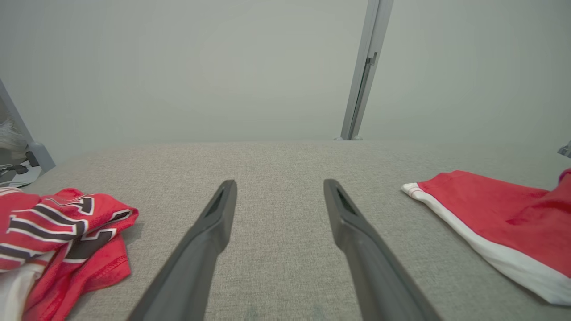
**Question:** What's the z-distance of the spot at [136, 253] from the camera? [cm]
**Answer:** That's 19.6cm.

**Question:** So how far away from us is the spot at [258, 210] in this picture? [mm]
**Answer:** 250mm or so.

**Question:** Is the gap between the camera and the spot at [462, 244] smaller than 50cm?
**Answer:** yes

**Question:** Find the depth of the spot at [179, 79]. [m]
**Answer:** 0.602m, roughly.

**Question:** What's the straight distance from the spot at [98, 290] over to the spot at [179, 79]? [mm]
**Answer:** roughly 576mm

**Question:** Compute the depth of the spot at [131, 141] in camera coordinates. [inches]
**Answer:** Estimated at 26.8in.

